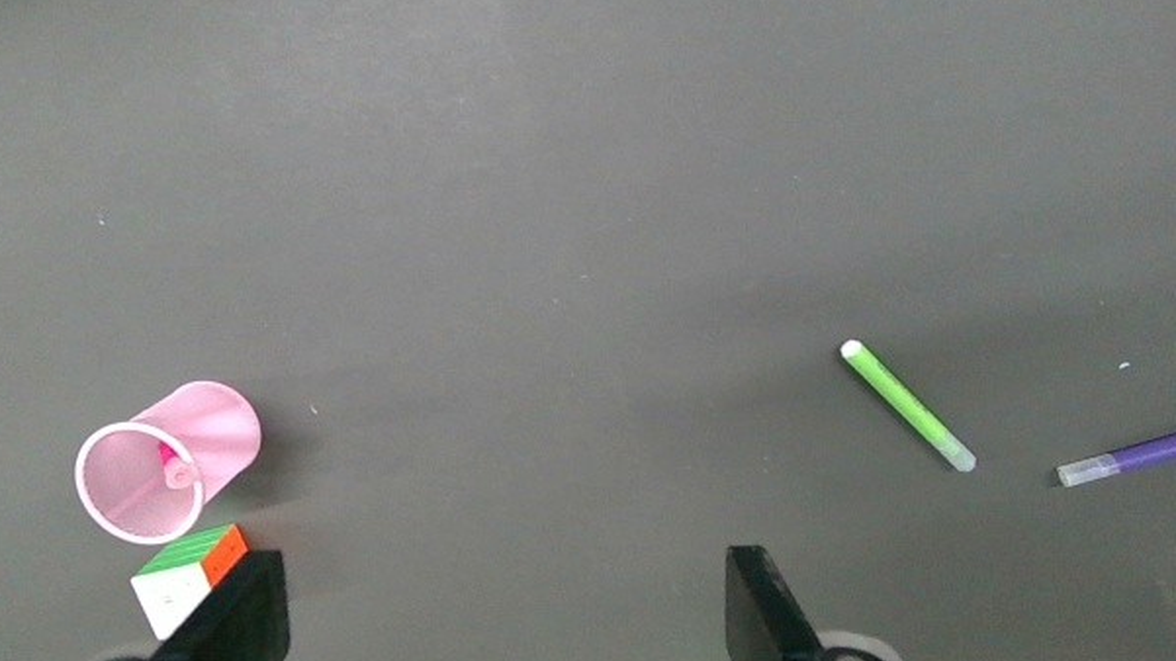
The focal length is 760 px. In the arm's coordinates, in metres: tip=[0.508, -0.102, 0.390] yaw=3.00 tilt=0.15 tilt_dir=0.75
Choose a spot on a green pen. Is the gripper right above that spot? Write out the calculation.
Green pen: pixel (859, 358)
Going straight down, the gripper lands at: (593, 282)
Error right in the image ≈ 0.189 m
Error up in the image ≈ -0.055 m
Image right, in the arm's axes = (cos(yaw), sin(yaw)) = (cos(3.00), sin(3.00)) = (-0.990, 0.141)
Image up, in the arm's axes = (-sin(yaw), cos(yaw)) = (-0.141, -0.990)
Move = error right × image right + error up × image up = 0.189 × (-0.990, 0.141) + (-0.055) × (-0.141, -0.990) = (-0.179, 0.081) m
New position = tip + move = (0.508, -0.102) + (-0.179, 0.081) = (0.329, -0.021) m
Distance to move = √((-0.179)² + 0.081²) = 0.196 m
Lined up (within 0.02 m)? 0.196 ≥ 0.02, so no
